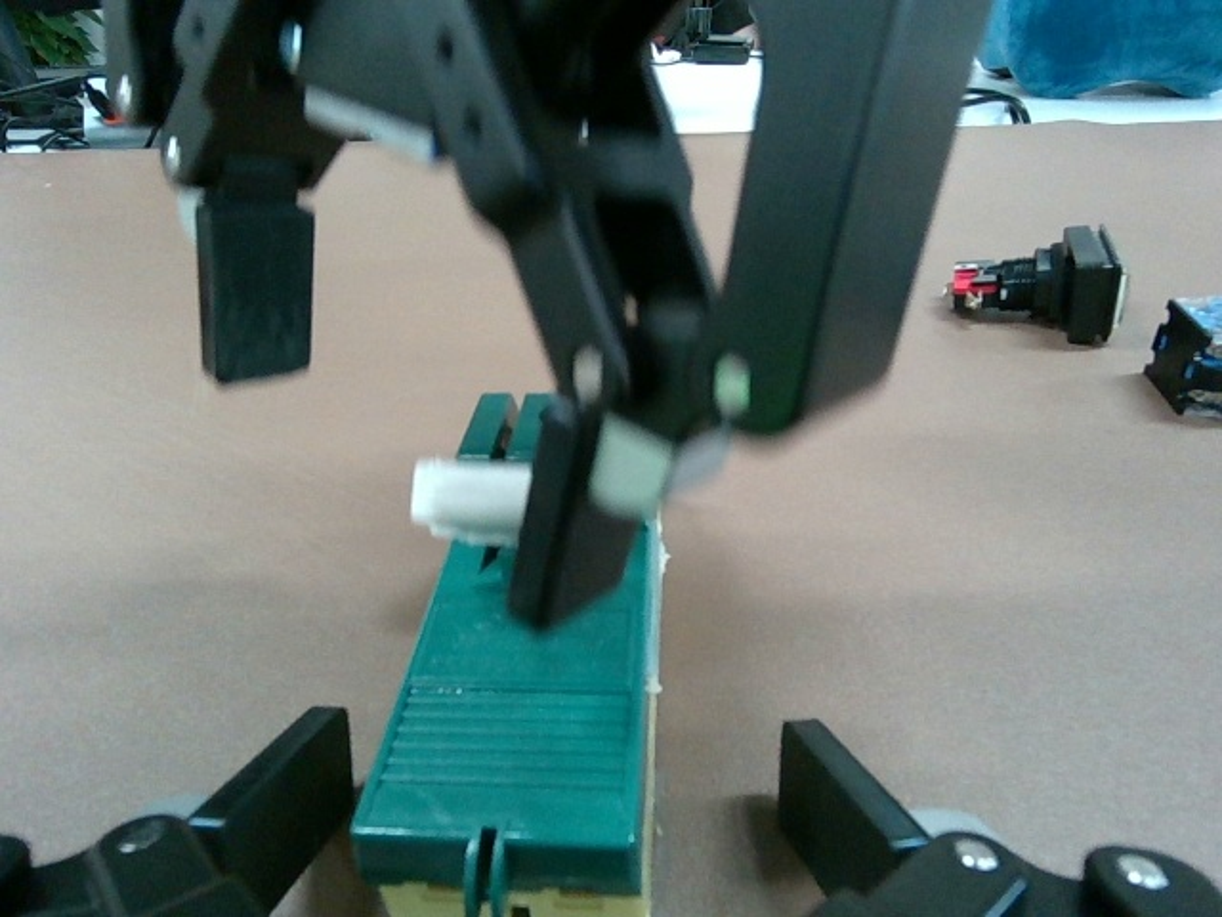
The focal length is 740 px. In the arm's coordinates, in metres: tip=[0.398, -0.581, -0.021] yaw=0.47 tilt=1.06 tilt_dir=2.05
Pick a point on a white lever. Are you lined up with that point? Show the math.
White lever: at (468, 493)
Where the gripper would land if lowered straight down: (570, 746)
Offset right in the picture ~ -0.016 m
Offset up in the picture ~ 0.009 m
Picture right, in the arm's axes = (cos(yaw), sin(yaw)) = (cos(0.47), sin(0.47)) = (0.892, 0.453)
Picture up, in the arm's axes = (-sin(yaw), cos(yaw)) = (-0.453, 0.892)
Move = offset right * picture right + offset up * picture up = -0.016 * (0.892, 0.453) + 0.009 * (-0.453, 0.892) = (-0.018, 0.001) m
Goal = tip + move = (0.398, -0.581) + (-0.018, 0.001) = (0.380, -0.580) m
Length of the move = sqrt((-0.018)**2 + 0.001**2) = 0.018 m
Lined up (within 0.02 m)? 0.018 < 0.02, so yes
